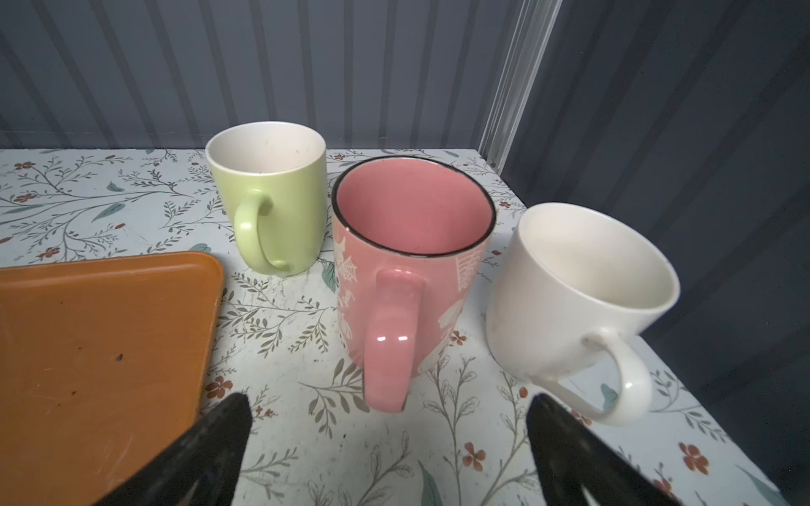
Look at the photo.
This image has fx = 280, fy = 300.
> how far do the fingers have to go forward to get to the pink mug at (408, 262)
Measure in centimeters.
Still 4.3 centimeters.
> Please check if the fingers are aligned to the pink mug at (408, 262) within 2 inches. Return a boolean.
true
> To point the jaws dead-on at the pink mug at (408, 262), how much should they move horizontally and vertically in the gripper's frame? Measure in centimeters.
Go 0.6 centimeters to the right and 2.9 centimeters up.
